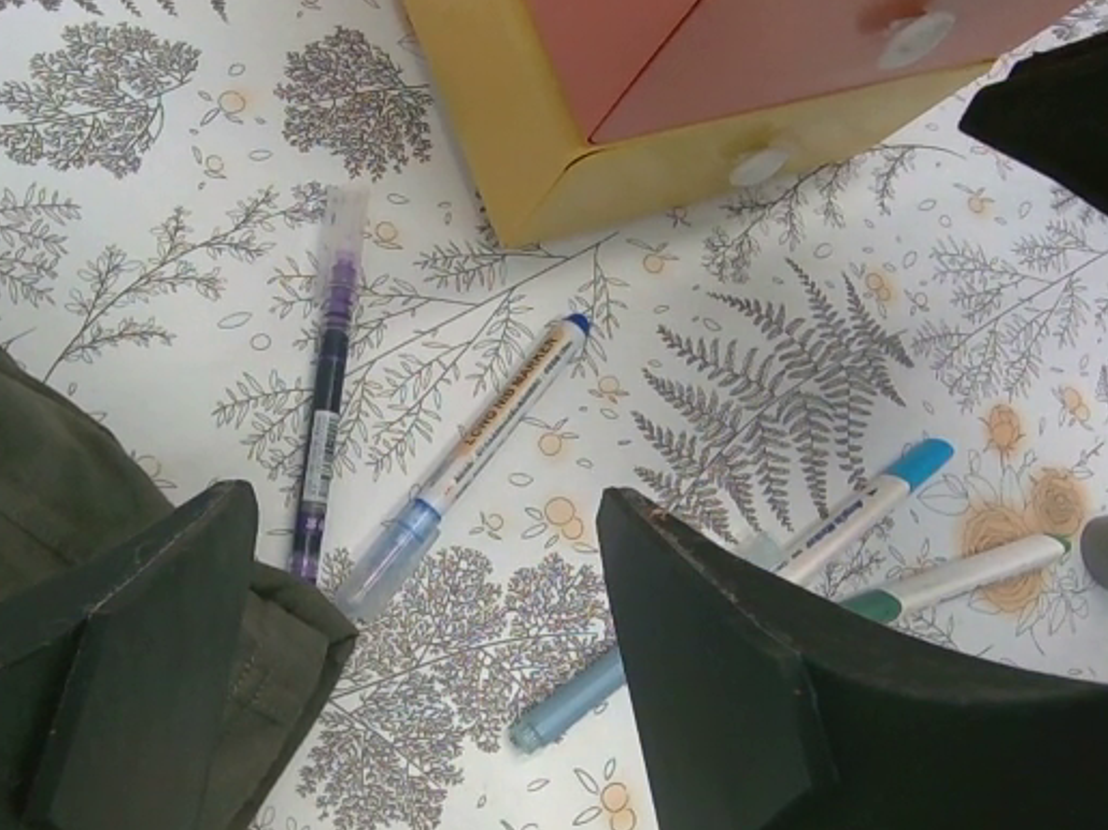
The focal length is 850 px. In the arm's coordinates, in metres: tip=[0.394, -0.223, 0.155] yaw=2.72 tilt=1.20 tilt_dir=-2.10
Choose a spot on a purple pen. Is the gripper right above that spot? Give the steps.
Purple pen: at (347, 203)
Where the gripper would land: (319, 575)
Error right in the picture ≈ 0.004 m
Error up in the picture ≈ 0.129 m
Picture right, in the arm's axes = (cos(yaw), sin(yaw)) = (cos(2.72), sin(2.72)) = (-0.912, 0.409)
Picture up, in the arm's axes = (-sin(yaw), cos(yaw)) = (-0.409, -0.912)
Move = error right × picture right + error up × picture up = 0.004 × (-0.912, 0.409) + 0.129 × (-0.409, -0.912) = (-0.056, -0.116) m
Target = tip + move = (0.394, -0.223) + (-0.056, -0.116) = (0.338, -0.339) m
Distance to move = √((-0.056)² + (-0.116)²) = 0.129 m
Lined up (within 0.02 m)? 0.129 ≥ 0.02, so no
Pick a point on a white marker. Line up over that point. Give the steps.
White marker: at (394, 555)
Where the gripper would land: (319, 575)
Error right in the picture ≈ 0.024 m
Error up in the picture ≈ 0.006 m
Picture right, in the arm's axes = (cos(yaw), sin(yaw)) = (cos(2.72), sin(2.72)) = (-0.912, 0.409)
Picture up, in the arm's axes = (-sin(yaw), cos(yaw)) = (-0.409, -0.912)
Move = error right × picture right + error up × picture up = 0.024 × (-0.912, 0.409) + 0.006 × (-0.409, -0.912) = (-0.024, 0.004) m
Target = tip + move = (0.394, -0.223) + (-0.024, 0.004) = (0.370, -0.219) m
Distance to move = √((-0.024)² + 0.004²) = 0.024 m
Lined up to begin with (within 0.02 m)? 0.024 ≥ 0.02, so no
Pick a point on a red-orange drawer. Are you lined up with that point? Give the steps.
Red-orange drawer: at (661, 35)
Where the gripper would land: (319, 575)
Error right in the picture ≈ 0.056 m
Error up in the picture ≈ 0.113 m
Picture right, in the arm's axes = (cos(yaw), sin(yaw)) = (cos(2.72), sin(2.72)) = (-0.912, 0.409)
Picture up, in the arm's axes = (-sin(yaw), cos(yaw)) = (-0.409, -0.912)
Move = error right × picture right + error up × picture up = 0.056 × (-0.912, 0.409) + 0.113 × (-0.409, -0.912) = (-0.097, -0.080) m
Target = tip + move = (0.394, -0.223) + (-0.097, -0.080) = (0.297, -0.303) m
Distance to move = √((-0.097)² + (-0.080)²) = 0.126 m
Lined up (within 0.02 m)? 0.126 ≥ 0.02, so no
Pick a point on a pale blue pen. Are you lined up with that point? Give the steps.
Pale blue pen: at (863, 508)
Where the gripper would land: (319, 575)
Error right in the picture ≈ 0.205 m
Error up in the picture ≈ 0.031 m
Picture right, in the arm's axes = (cos(yaw), sin(yaw)) = (cos(2.72), sin(2.72)) = (-0.912, 0.409)
Picture up, in the arm's axes = (-sin(yaw), cos(yaw)) = (-0.409, -0.912)
Move = error right × picture right + error up × picture up = 0.205 × (-0.912, 0.409) + 0.031 × (-0.409, -0.912) = (-0.200, 0.056) m
Target = tip + move = (0.394, -0.223) + (-0.200, 0.056) = (0.194, -0.167) m
Distance to move = √((-0.200)² + 0.056²) = 0.208 m
Lined up (within 0.02 m)? 0.208 ≥ 0.02, so no
